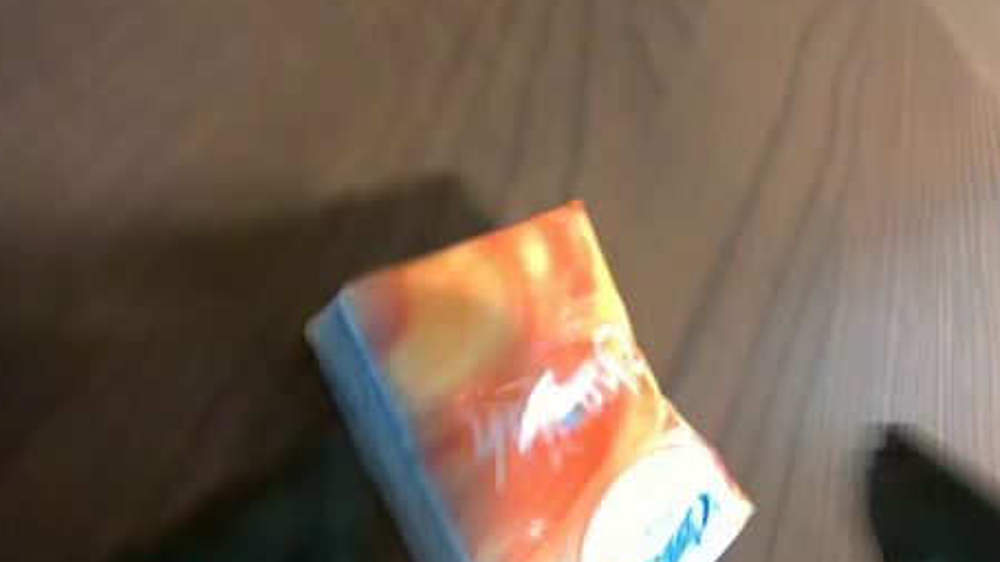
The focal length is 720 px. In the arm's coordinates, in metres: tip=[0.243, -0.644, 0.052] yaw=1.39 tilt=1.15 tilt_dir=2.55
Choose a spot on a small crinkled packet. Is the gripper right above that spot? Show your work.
Small crinkled packet: at (564, 499)
Going straight down, the gripper lands at: (508, 482)
Gap right in the image ~ 0.010 m
Gap up in the image ~ -0.001 m
Image right, in the arm's axes = (cos(yaw), sin(yaw)) = (cos(1.39), sin(1.39)) = (0.180, 0.984)
Image up, in the arm's axes = (-sin(yaw), cos(yaw)) = (-0.984, 0.180)
Move = gap right * image right + gap up * image up = 0.010 * (0.180, 0.984) + (-0.001) * (-0.984, 0.180) = (0.003, 0.010) m
Goal = tip + move = (0.243, -0.644) + (0.003, 0.010) = (0.246, -0.634) m
Length of the move = sqrt(0.003**2 + 0.010**2) = 0.010 m
Lined up (within 0.02 m)? 0.010 < 0.02, so yes
